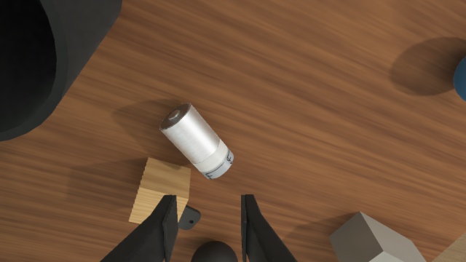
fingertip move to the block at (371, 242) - right: 12.7 centimeters, then down: 8.0 centimeters, then forward: 8.8 centimeters
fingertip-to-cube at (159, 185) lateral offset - left: 3.9 centimeters
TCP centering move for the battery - left: 1.1 centimeters, then up: 1.8 centimeters
